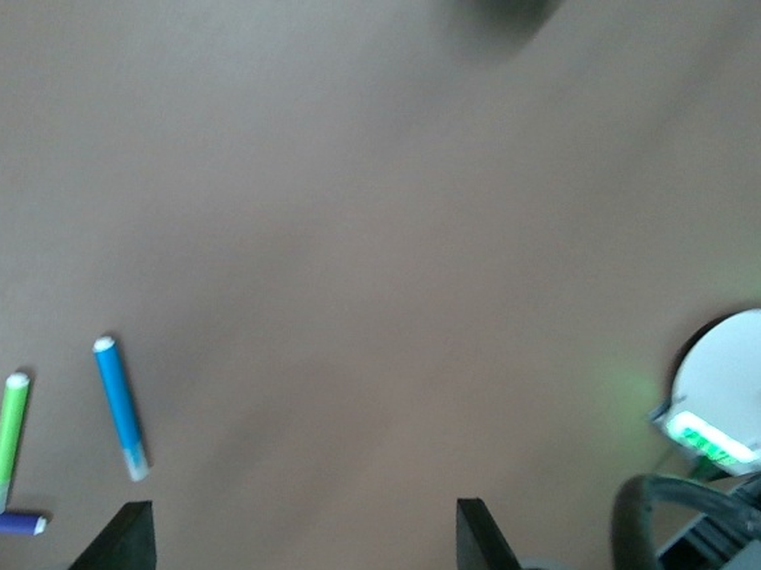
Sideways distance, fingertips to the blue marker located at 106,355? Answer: left: 6.6 inches
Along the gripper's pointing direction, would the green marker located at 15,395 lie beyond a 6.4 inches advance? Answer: yes
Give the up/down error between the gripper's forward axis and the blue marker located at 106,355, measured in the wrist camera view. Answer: up: 0.2 inches
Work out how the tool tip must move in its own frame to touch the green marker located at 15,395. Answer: left: 9.4 inches / down: 1.0 inches / forward: 9.1 inches
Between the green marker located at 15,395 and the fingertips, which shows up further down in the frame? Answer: the fingertips
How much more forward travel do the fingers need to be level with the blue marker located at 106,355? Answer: 9.4 inches
